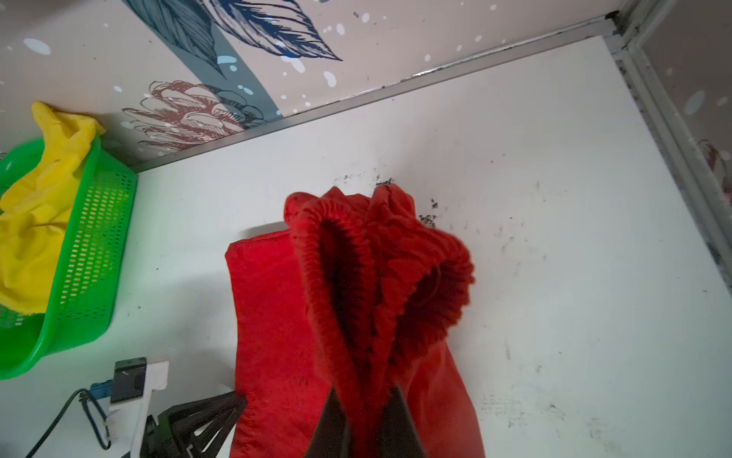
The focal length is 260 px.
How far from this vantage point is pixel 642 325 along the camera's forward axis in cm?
27.0

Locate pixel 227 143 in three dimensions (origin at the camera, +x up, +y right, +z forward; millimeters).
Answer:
(151, -273, 508)

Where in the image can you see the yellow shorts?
(36, 221)

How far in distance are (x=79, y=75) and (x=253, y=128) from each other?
246 mm

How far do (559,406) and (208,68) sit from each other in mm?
621

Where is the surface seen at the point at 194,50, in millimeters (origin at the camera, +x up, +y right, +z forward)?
(239, -249, 375)

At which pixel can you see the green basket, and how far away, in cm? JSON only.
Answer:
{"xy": [90, 257], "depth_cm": 41.8}

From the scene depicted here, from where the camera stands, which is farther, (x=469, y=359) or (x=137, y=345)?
(x=137, y=345)

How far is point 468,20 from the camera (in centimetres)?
37.5

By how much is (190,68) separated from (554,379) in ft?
2.04

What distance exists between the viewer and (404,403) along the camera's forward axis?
7.1cm

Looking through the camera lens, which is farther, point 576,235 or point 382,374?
point 576,235

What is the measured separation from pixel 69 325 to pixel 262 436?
0.34m

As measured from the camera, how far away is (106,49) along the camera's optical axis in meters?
0.36

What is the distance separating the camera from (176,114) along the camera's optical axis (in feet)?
1.53

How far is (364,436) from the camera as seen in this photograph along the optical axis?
6.6 cm

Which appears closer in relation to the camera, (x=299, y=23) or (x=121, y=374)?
(x=121, y=374)

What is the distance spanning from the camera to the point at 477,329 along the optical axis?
12.04 inches

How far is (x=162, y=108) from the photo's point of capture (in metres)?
0.45
